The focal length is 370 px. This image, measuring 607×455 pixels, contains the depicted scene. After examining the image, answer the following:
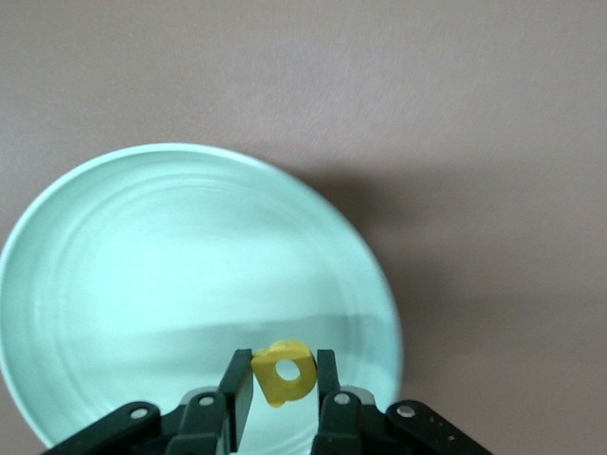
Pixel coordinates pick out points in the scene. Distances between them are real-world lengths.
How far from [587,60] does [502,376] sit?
15.4 centimetres

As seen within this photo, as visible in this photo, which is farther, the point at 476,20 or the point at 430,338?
the point at 430,338

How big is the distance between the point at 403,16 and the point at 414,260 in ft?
0.363

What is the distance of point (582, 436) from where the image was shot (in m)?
0.194

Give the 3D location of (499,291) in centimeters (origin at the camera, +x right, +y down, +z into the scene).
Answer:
(9.6, 3.0, 18.1)

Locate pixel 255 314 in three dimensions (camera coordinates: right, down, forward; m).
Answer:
(-0.026, 0.042, 0.187)

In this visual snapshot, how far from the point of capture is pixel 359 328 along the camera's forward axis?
0.174 metres

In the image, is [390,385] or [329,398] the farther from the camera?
[390,385]

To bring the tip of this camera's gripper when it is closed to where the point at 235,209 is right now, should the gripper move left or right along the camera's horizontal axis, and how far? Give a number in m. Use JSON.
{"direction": "left", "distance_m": 0.023}

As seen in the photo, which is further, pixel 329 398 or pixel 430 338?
pixel 430 338

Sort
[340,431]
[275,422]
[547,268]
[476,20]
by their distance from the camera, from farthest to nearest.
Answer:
[275,422] > [547,268] > [476,20] > [340,431]

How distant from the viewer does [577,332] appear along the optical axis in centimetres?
18.2

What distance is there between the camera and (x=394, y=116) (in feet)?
0.551

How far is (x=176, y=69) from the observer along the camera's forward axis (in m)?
0.171

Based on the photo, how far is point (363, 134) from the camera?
171 millimetres

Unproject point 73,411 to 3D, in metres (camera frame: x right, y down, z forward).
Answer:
(-0.126, 0.098, 0.198)

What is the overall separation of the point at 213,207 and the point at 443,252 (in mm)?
113

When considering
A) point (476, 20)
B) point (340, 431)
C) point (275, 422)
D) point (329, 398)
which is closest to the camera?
point (340, 431)

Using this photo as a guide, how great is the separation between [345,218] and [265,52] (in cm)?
8.5

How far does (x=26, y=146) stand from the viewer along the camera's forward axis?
0.186 m

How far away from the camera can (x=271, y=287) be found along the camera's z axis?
7.19 inches

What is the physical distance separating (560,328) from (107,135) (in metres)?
0.245

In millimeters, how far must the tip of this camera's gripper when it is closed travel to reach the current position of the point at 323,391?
44

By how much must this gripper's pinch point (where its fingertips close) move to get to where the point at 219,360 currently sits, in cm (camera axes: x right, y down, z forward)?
(-3.6, 0.6, 3.1)

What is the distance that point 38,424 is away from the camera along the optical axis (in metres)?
0.192

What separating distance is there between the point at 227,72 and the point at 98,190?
0.081 metres

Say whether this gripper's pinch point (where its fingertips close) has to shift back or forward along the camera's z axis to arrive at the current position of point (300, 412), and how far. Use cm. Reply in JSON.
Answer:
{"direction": "forward", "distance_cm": 3.1}
